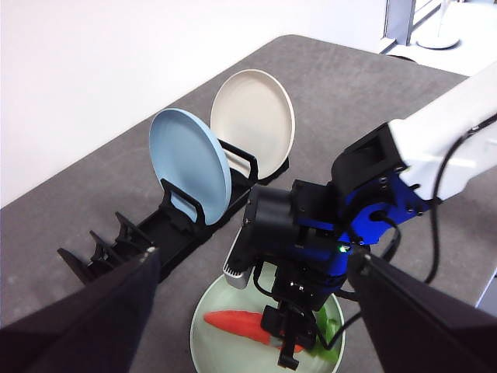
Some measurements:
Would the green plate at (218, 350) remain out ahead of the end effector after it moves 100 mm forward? yes
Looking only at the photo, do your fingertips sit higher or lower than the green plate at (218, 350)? higher
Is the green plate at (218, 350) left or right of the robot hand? left
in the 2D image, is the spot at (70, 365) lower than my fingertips yes
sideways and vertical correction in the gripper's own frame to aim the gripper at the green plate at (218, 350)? left 47 mm, down 296 mm
